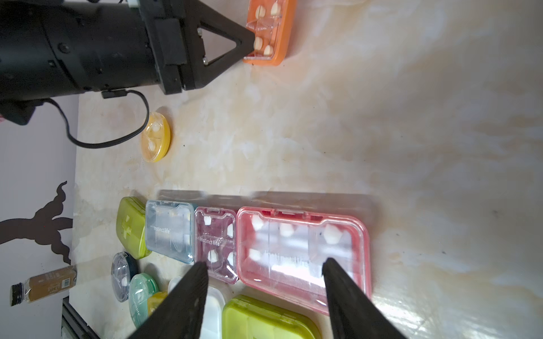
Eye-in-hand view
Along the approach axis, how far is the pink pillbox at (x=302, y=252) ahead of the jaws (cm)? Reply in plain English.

The forward offset of the pink pillbox at (x=302, y=252) from the gripper's fingertips along the gripper's pointing direction is 4.9 cm.

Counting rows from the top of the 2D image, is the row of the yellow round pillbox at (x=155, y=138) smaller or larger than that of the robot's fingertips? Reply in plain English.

The row number is smaller for the yellow round pillbox at (x=155, y=138).

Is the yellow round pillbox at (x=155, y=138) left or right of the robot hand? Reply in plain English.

Measured against the claw, the yellow round pillbox at (x=155, y=138) lies left.

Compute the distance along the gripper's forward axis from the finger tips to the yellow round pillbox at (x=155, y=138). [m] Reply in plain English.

Along where the gripper points, the separation between its tips and the yellow round pillbox at (x=155, y=138) is 0.227 m.

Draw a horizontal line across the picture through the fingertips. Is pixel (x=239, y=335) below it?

Yes.

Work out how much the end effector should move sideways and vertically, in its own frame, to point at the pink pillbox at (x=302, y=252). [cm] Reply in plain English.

Aligning the claw with the pink pillbox at (x=302, y=252) in the gripper's frame takes 2.9 cm right and 4.3 cm down.

